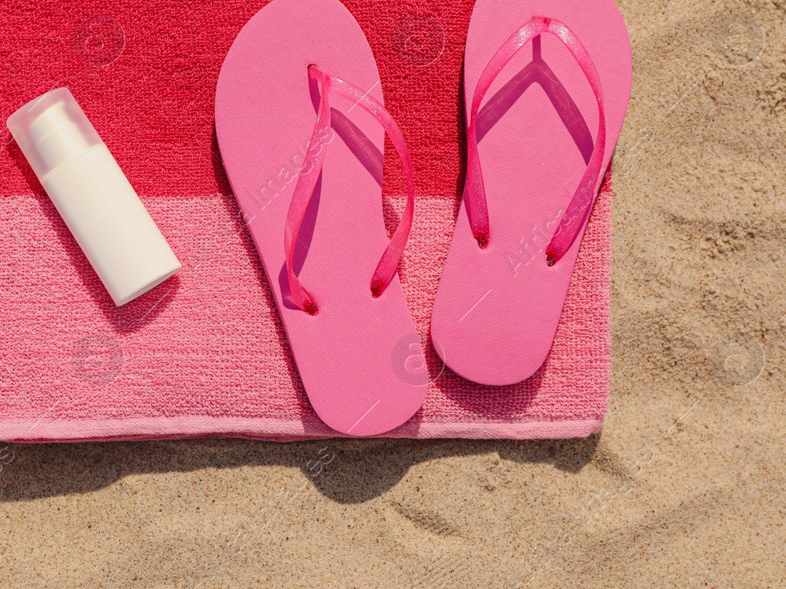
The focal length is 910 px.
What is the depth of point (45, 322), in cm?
52.8
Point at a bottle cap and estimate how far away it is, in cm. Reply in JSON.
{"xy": [53, 131], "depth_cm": 50.7}
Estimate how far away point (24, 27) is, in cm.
53.6
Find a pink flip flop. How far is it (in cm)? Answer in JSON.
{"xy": [321, 204], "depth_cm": 53.0}
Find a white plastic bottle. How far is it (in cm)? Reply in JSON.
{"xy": [93, 195], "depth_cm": 50.5}
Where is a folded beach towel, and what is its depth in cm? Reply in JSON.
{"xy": [155, 117], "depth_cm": 53.5}
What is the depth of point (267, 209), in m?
0.53
